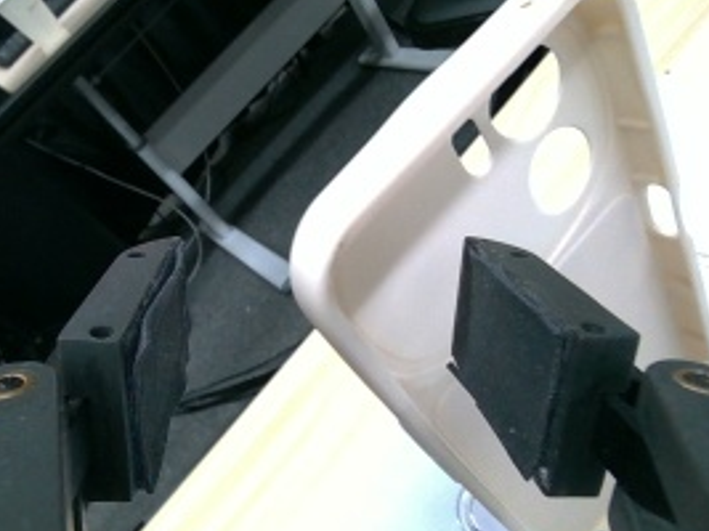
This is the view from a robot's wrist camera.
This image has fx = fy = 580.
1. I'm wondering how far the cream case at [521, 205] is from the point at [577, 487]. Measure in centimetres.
6.2 centimetres
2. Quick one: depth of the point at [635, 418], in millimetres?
76 millimetres
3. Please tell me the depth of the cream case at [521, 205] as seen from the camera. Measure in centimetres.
12.7 centimetres
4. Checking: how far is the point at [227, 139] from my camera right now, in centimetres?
201.8 centimetres
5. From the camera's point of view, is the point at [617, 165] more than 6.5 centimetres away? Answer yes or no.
yes
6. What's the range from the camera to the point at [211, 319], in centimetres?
143.3 centimetres
